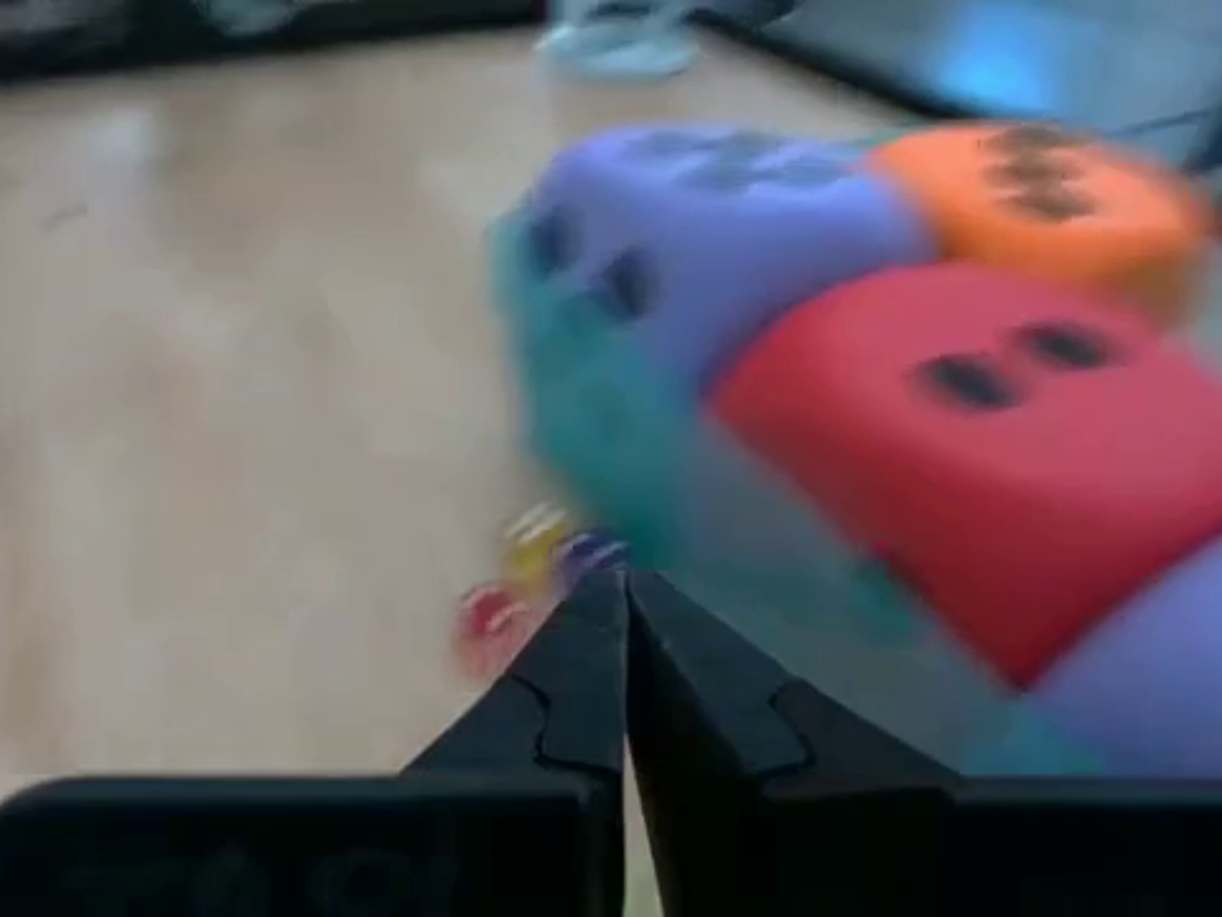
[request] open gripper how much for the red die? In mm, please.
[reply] 76 mm
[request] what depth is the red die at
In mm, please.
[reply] 132 mm
